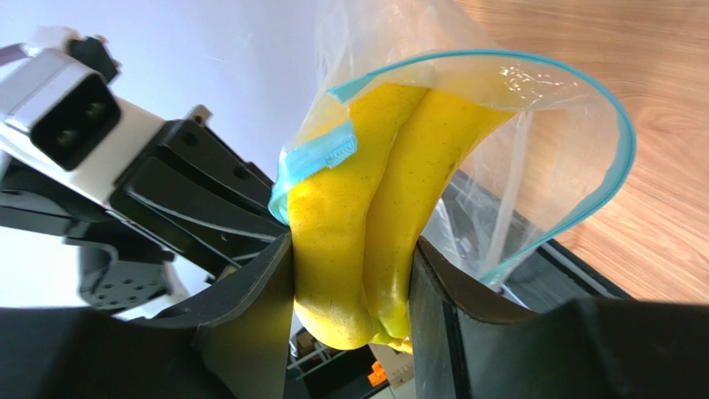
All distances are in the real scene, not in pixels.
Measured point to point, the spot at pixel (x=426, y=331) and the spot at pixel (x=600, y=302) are 7 centimetres apart.
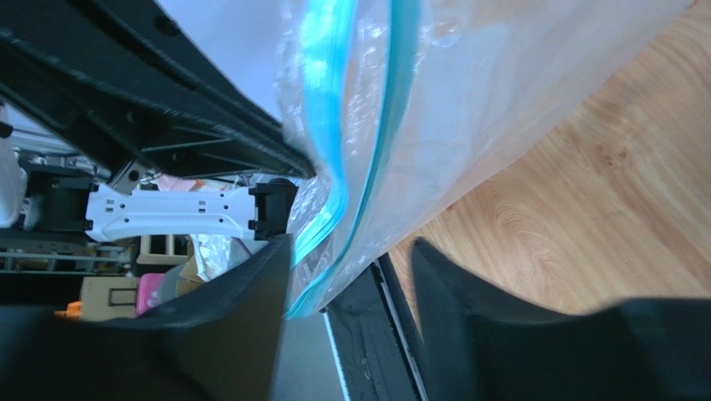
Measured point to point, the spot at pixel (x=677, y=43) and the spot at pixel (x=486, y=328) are 36 centimetres apart.
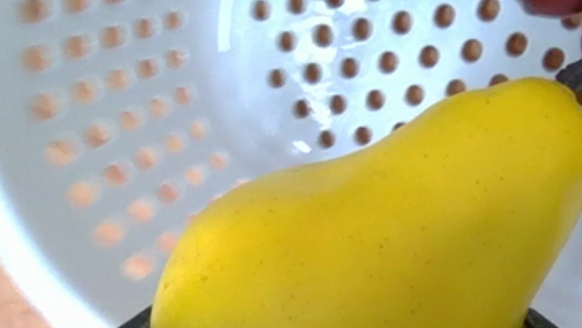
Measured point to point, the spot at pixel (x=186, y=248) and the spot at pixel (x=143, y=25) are 10 centimetres apart.
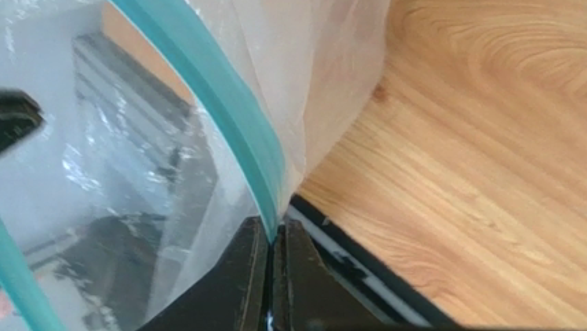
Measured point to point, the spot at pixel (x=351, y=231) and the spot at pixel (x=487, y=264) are 11 centimetres apart.
